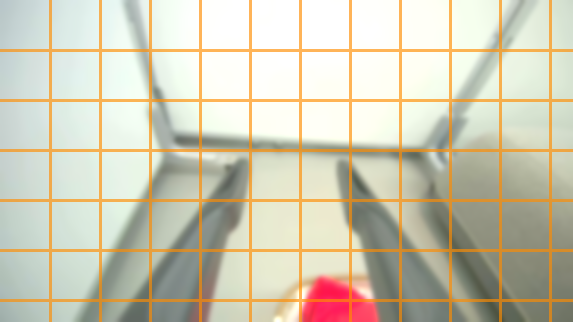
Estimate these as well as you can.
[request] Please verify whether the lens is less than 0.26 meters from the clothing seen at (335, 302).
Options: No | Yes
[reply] No
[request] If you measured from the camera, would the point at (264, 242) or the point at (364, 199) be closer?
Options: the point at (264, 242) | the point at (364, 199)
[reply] the point at (364, 199)
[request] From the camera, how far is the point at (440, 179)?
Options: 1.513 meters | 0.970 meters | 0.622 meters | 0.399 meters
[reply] 0.622 meters
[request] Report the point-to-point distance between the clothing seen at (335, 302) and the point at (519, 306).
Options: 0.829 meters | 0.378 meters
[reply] 0.378 meters
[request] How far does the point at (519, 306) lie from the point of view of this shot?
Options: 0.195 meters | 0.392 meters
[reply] 0.392 meters
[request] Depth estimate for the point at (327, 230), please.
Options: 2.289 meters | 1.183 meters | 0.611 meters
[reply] 0.611 meters
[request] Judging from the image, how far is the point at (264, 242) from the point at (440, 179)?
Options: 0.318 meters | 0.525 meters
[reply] 0.525 meters
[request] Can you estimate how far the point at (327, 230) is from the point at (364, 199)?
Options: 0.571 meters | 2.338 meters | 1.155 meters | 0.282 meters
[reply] 0.571 meters
